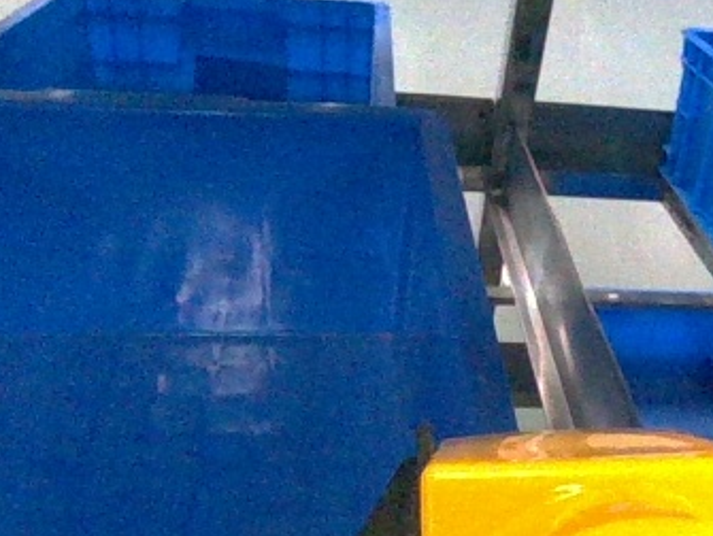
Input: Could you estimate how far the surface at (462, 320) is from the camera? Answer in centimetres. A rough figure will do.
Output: 37 centimetres
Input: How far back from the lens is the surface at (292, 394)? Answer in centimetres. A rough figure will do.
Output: 57 centimetres
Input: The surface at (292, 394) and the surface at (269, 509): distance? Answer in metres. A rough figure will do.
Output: 0.09 metres
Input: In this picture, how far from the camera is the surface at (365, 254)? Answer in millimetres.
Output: 586 millimetres
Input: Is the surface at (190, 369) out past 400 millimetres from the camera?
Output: yep
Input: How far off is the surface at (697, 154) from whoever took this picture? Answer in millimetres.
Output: 884 millimetres
